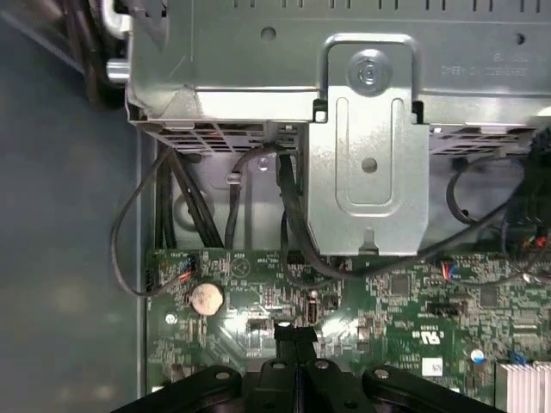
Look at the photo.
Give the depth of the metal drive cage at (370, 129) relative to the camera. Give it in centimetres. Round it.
about 14 cm
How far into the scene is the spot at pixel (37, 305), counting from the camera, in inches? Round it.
about 5 in
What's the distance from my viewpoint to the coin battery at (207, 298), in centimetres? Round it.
about 21 cm
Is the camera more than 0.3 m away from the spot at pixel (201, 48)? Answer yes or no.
no
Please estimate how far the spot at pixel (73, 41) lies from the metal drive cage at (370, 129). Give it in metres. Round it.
about 0.12 m
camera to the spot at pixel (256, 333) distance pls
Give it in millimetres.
about 219 mm
